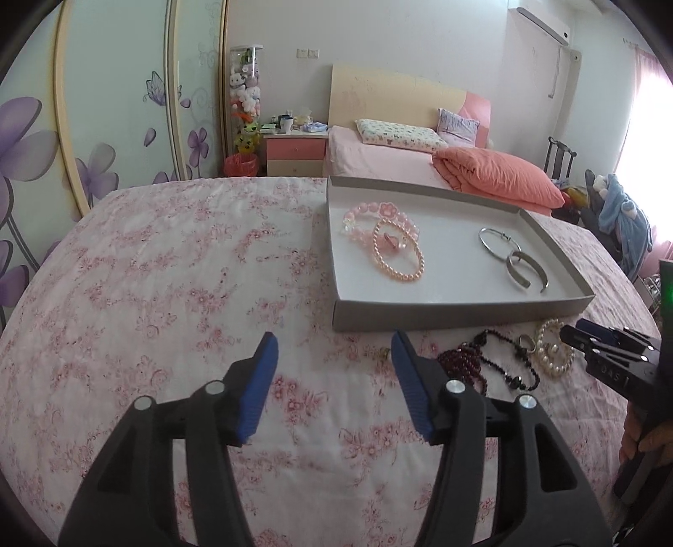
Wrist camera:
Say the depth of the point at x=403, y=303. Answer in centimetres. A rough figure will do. 16 centimetres
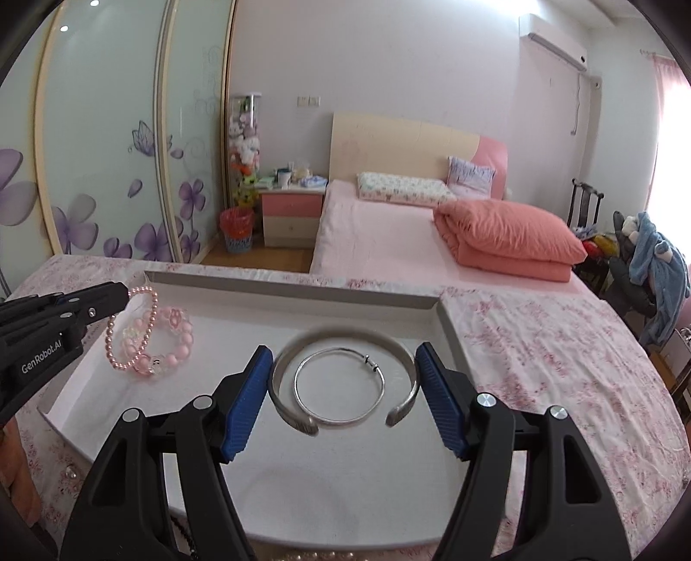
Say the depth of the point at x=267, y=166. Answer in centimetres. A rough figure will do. 193 centimetres
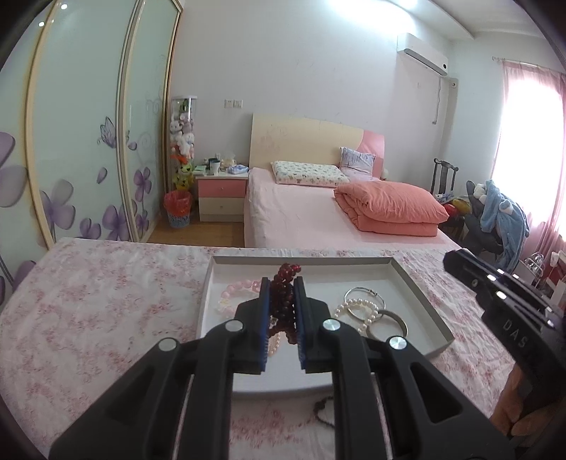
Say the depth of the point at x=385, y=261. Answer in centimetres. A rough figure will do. 37 centimetres
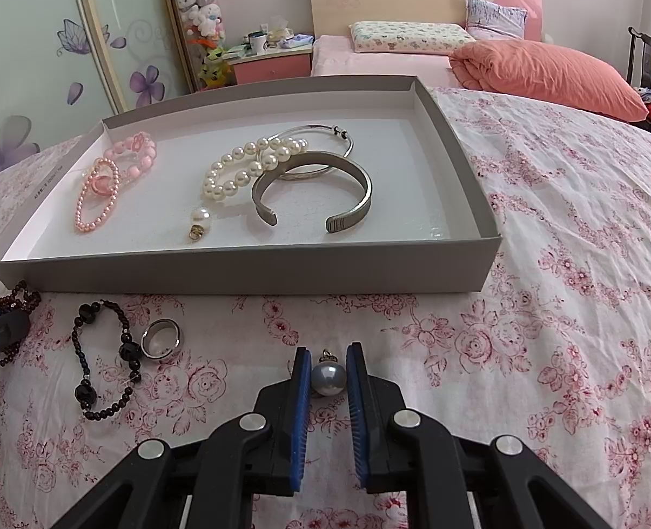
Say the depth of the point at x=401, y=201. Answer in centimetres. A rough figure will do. 18 centimetres
